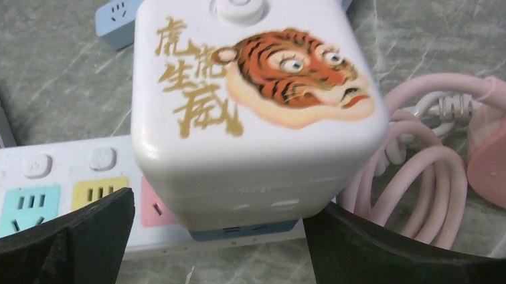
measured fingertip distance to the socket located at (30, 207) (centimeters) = 11
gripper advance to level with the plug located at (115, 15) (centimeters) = 23
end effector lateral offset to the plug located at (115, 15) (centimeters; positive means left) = 11
